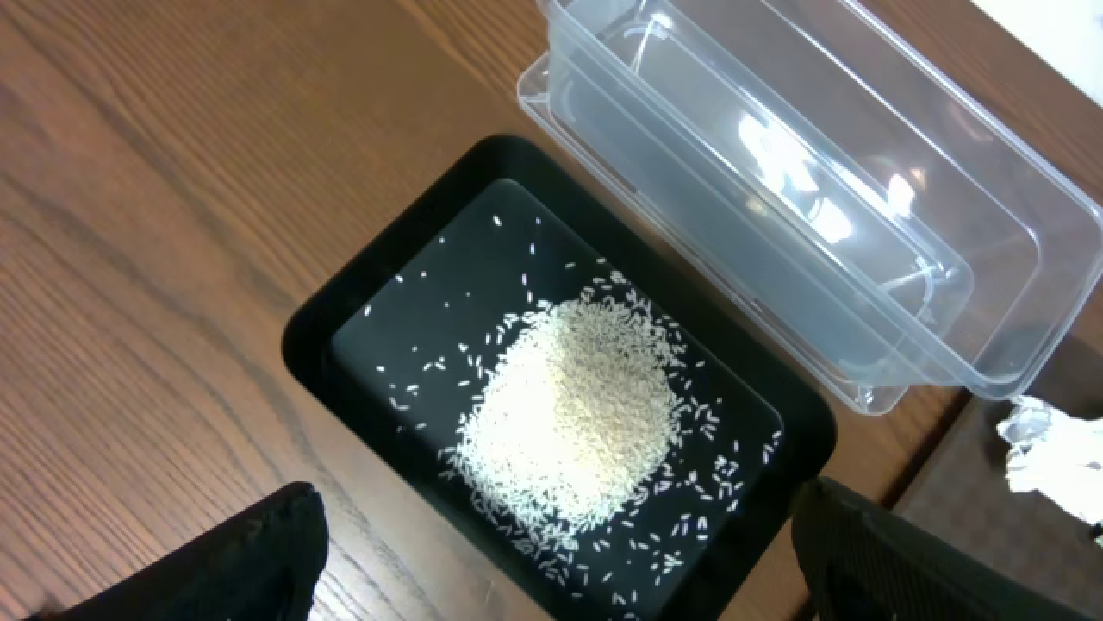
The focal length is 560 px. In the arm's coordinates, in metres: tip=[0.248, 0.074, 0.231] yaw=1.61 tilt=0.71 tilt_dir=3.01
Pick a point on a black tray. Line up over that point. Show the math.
Black tray: pixel (445, 242)
Where the gripper would land: (493, 468)
Gap right in the picture ~ -0.035 m
Gap up in the picture ~ 0.136 m
Picture right, in the arm's axes = (cos(yaw), sin(yaw)) = (cos(1.61), sin(1.61)) = (-0.039, 0.999)
Picture up, in the arm's axes = (-sin(yaw), cos(yaw)) = (-0.999, -0.039)
Move = gap right * picture right + gap up * picture up = -0.035 * (-0.039, 0.999) + 0.136 * (-0.999, -0.039) = (-0.134, -0.040) m
Goal = tip + move = (0.248, 0.074) + (-0.134, -0.040) = (0.114, 0.034) m
Length of the move = sqrt((-0.134)**2 + (-0.040)**2) = 0.140 m
Lined up already (within 0.02 m)? 0.140 >= 0.02, so no
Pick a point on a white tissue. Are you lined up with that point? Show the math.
White tissue: pixel (1055, 456)
Where the gripper would land: (493, 468)
Gap right in the picture ~ 0.342 m
Gap up in the picture ~ 0.009 m
Picture right, in the arm's axes = (cos(yaw), sin(yaw)) = (cos(1.61), sin(1.61)) = (-0.039, 0.999)
Picture up, in the arm's axes = (-sin(yaw), cos(yaw)) = (-0.999, -0.039)
Move = gap right * picture right + gap up * picture up = 0.342 * (-0.039, 0.999) + 0.009 * (-0.999, -0.039) = (-0.022, 0.341) m
Goal = tip + move = (0.248, 0.074) + (-0.022, 0.341) = (0.226, 0.415) m
Length of the move = sqrt((-0.022)**2 + 0.341**2) = 0.342 m
Lined up (within 0.02 m)? 0.342 >= 0.02, so no
